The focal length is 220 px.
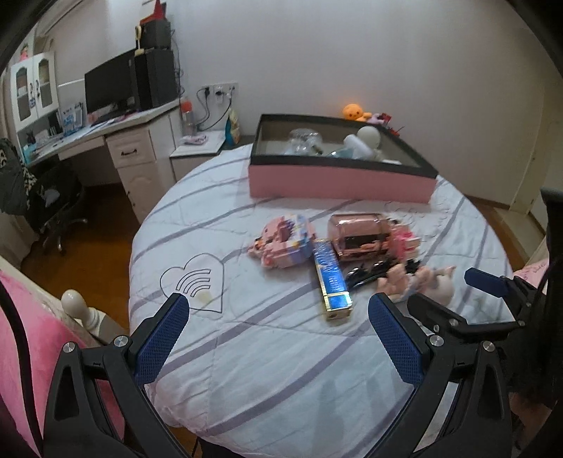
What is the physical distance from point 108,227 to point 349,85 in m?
1.96

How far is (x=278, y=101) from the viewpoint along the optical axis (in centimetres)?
122.1

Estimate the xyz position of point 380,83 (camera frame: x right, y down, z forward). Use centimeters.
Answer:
(69.5, -99.6, 107.6)

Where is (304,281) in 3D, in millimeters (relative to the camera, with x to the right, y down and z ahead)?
(24, 42, 181)

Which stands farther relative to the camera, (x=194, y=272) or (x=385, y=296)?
(x=194, y=272)

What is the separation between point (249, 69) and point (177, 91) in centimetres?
48.3

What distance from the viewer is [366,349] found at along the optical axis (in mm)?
134

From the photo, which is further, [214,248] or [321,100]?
[321,100]

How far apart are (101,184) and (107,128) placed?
1227mm

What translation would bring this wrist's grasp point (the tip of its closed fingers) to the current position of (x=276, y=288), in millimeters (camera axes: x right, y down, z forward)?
(0, 12, 45)

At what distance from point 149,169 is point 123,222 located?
60.5cm

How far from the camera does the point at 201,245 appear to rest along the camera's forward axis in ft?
0.69

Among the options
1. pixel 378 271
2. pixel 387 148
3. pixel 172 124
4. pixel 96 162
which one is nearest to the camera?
pixel 378 271

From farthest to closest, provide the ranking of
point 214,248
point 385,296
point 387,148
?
point 387,148
point 214,248
point 385,296

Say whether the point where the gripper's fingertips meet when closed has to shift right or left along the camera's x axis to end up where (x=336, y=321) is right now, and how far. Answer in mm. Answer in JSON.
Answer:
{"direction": "right", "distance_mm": 47}

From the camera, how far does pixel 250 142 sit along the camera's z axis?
1.26 m

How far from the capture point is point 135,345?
0.201ft

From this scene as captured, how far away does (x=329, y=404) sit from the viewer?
10.5cm

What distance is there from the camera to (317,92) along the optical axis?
3.828 ft

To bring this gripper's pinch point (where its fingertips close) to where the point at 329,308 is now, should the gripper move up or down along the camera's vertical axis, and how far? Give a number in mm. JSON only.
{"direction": "down", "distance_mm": 21}

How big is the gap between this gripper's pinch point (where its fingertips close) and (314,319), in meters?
0.05

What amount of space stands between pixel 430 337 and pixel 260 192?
0.24 metres

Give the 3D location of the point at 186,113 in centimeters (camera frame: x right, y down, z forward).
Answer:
(-56.7, -74.5, 113.3)

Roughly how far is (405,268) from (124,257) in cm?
137.9

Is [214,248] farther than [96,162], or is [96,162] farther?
[96,162]

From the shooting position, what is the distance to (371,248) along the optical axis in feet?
0.60

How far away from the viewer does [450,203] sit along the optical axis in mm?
284
